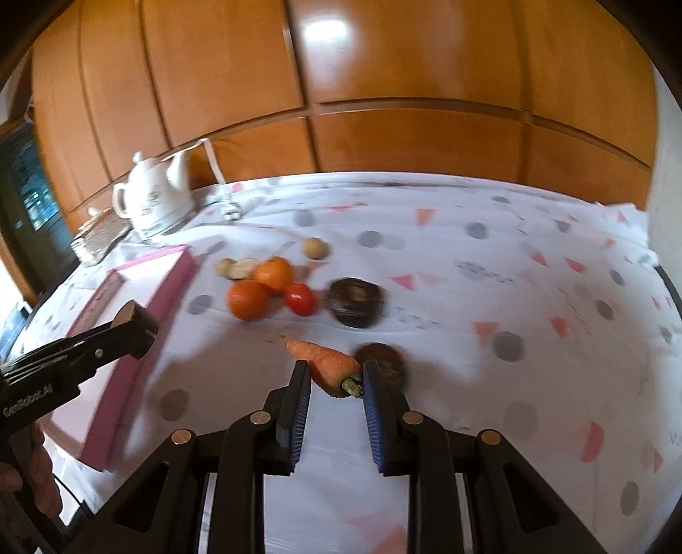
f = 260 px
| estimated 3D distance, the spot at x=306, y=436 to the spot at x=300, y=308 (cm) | 11 |
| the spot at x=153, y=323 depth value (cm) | 15 |
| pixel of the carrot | x=324, y=358 |
